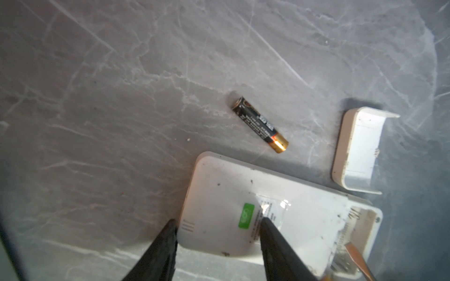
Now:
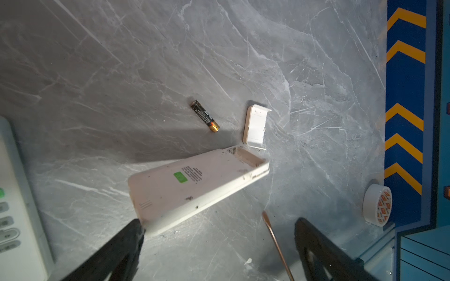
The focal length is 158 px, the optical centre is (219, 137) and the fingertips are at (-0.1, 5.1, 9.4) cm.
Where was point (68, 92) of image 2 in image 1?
[42, 111]
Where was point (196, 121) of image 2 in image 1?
[244, 135]
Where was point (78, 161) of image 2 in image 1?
[68, 213]
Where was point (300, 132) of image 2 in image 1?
out of view
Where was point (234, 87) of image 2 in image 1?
[314, 62]
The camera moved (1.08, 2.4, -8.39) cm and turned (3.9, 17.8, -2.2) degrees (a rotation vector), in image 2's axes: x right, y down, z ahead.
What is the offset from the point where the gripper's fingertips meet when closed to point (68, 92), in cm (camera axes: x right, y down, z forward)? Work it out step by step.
In image 1: (42, 111)
Lens distortion: small
Corrected for the turn = (42, 111) rotated by (-3.9, -17.8, 2.2) degrees = (-129, 97)
Shift in x = -129 − 68 = -197 px
Pixels from centre = -129 − 219 = -348 px
Depth = (focal length × move right − pixels from centre × move ahead) / shift = (158 × 1.08 − (-348) × (-8.39)) / (-197) = (170.64 − 2919.72) / (-197) = -2749.08 / (-197) = 14.0 cm
Right of the camera ≈ -13.4 cm
Down from the camera ≈ -3.7 cm
Offset = (right, down, depth) − fingertips = (-13.4, -3.7, 14.0) − (-0.1, 5.1, 9.4) = (-13.3, -8.8, 4.6) cm
Is that point where the fingertips would close? no
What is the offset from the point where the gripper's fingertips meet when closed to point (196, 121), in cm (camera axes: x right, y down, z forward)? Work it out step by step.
In image 1: (244, 135)
Lens distortion: small
Corrected for the turn = (244, 135) rotated by (-3.9, -17.8, 2.2) degrees = (194, 146)
Shift in y = 146 − 121 = 25 px
Pixels from centre = 146 − 137 = 9 px
Depth = (focal length × move down − pixels from centre × move ahead) / shift = (158 × 2.4 − 9 × (-8.39)) / 25 = (379.2 − (-75.51)) / 25 = 454.71 / 25 = 18.2 cm
Right of the camera = (x − centre x) × depth / focal length = (196 − 219) × 18.2 / 158 = -2.6 cm
Down from the camera = (y − centre y) × depth / focal length = (121 − 137) × 18.2 / 158 = -1.8 cm
Offset = (right, down, depth) − fingertips = (-2.6, -1.8, 18.2) − (-0.1, 5.1, 9.4) = (-2.5, -6.9, 8.8) cm
Is that point where the fingertips would close? no
